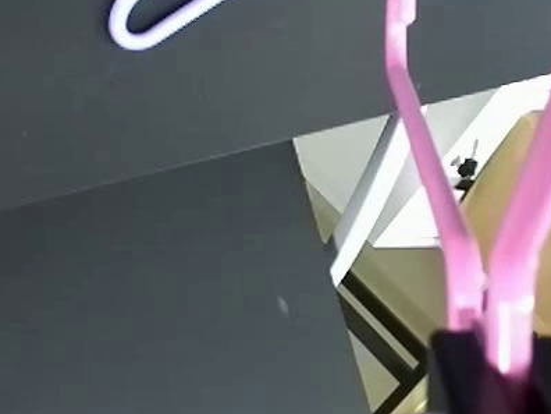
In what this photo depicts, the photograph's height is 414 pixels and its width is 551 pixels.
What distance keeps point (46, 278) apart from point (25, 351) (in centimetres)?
6.0

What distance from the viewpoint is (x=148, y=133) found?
531 millimetres

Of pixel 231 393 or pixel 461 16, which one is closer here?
pixel 461 16

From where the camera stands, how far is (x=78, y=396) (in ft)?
2.555

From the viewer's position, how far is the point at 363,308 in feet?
6.774

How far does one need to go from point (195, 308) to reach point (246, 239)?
0.337 ft

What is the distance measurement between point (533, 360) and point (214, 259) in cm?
77.7

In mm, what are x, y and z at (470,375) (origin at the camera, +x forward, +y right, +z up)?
(149, 29, -25)

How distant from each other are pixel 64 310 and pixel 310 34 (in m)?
0.332

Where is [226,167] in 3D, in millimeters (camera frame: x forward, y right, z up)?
(968, -46, 36)

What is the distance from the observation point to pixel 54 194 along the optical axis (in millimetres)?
518

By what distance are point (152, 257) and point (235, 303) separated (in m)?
0.103

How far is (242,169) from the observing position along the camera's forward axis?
985mm

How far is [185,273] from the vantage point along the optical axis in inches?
35.12

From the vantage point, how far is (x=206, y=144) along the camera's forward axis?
580 millimetres

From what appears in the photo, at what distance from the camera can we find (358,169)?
3.786 feet

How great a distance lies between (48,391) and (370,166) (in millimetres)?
440

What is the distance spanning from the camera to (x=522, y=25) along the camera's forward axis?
2.501 feet

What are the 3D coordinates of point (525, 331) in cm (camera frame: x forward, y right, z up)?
(15.1, 3.7, -1.9)
